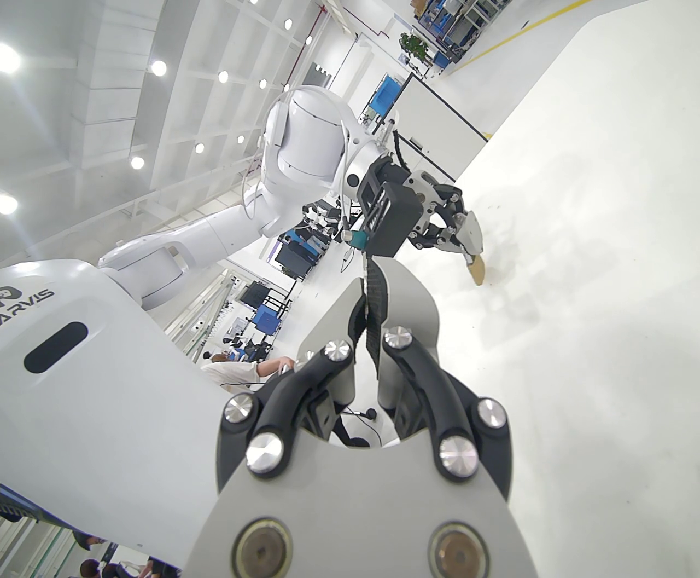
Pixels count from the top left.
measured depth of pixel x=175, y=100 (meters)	3.76
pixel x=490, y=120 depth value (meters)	2.57
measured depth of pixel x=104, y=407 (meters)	0.26
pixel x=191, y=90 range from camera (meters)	3.89
